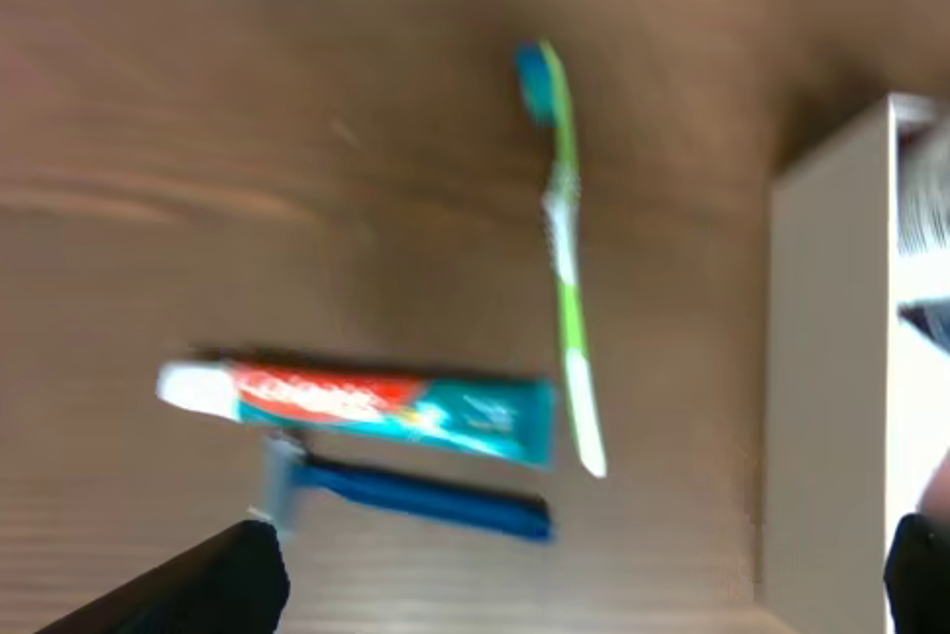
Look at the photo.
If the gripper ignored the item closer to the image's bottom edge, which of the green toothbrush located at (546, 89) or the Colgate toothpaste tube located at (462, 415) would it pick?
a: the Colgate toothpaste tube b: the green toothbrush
b: the green toothbrush

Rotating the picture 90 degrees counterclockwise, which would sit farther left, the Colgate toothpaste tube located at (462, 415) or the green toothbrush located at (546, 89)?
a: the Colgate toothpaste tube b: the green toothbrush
b: the green toothbrush

